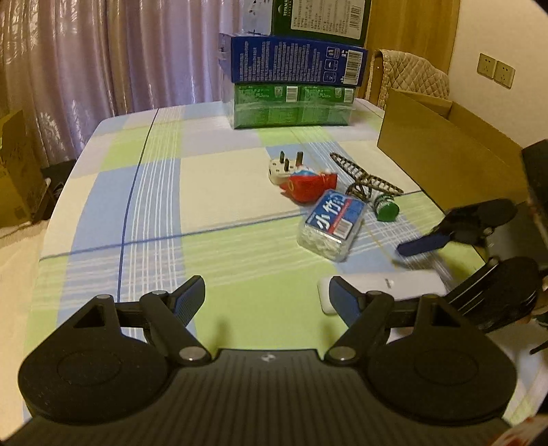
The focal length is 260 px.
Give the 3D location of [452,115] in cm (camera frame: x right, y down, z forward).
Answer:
(42.8, -23.9, 44.7)

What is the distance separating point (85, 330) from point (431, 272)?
302 millimetres

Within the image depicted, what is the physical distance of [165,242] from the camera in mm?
268

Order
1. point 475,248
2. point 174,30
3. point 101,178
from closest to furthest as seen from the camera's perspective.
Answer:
point 475,248 < point 101,178 < point 174,30

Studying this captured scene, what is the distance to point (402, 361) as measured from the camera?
0.172 feet

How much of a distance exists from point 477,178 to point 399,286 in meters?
0.199

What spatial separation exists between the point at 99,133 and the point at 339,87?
536 mm

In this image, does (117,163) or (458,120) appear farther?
(458,120)

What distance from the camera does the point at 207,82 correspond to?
126.2 centimetres

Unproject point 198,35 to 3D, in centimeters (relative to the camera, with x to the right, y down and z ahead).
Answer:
(-37.0, -96.0, 105.8)

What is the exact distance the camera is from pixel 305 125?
1.701ft

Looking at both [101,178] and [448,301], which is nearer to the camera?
[448,301]

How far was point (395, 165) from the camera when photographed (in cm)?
42.8

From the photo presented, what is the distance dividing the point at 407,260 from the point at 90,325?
0.987 feet

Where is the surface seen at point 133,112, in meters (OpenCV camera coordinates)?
(-0.744, -0.582, 1.179)

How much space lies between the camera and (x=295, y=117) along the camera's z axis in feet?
1.613

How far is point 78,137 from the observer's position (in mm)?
1159

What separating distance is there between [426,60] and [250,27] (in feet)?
2.107

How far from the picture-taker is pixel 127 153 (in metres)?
0.404

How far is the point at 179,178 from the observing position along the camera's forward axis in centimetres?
35.5

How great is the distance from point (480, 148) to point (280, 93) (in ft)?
1.181

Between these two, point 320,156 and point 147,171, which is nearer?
point 147,171

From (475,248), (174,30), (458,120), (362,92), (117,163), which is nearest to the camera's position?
(475,248)
